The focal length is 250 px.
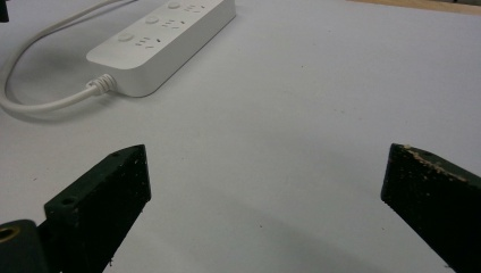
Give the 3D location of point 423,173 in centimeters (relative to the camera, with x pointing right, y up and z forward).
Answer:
(5.6, -1.1, 7.5)

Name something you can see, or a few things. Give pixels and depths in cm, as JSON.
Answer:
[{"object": "strip", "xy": [165, 42], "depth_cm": 23.4}]

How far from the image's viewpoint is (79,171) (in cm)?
17.5

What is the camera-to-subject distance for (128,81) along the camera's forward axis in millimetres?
217

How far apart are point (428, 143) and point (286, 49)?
0.162 meters

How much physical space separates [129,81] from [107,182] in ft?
0.561

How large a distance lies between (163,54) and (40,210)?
15.3 cm

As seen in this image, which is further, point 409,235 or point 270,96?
point 270,96

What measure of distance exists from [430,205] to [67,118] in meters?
0.256

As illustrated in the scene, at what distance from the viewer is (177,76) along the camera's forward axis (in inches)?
9.76

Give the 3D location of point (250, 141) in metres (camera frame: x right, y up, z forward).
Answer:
(0.008, -0.004, 0.185)

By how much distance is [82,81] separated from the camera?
254 mm

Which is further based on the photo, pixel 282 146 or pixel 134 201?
pixel 282 146

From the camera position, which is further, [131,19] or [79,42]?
[131,19]

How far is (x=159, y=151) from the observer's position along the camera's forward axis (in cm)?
18.4

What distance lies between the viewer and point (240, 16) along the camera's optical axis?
0.333 m

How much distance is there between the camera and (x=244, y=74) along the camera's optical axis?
244 millimetres

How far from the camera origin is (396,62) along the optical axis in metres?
0.242
